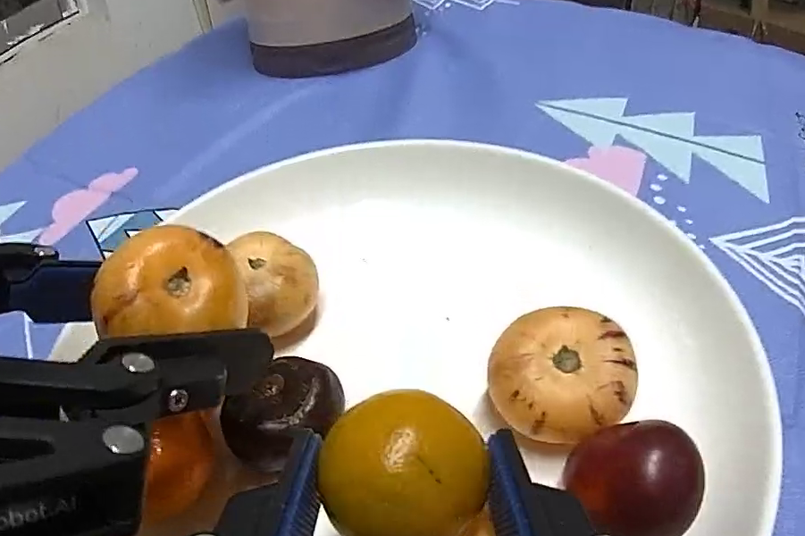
Operator: Moving the dark red plum which way, left or right, would make it more off-centre in the picture?
Robot: right
Operator: If you counted objects on each side of the photo's vertical midline, which side's count, left or right, would include the dark red plum?
Robot: right
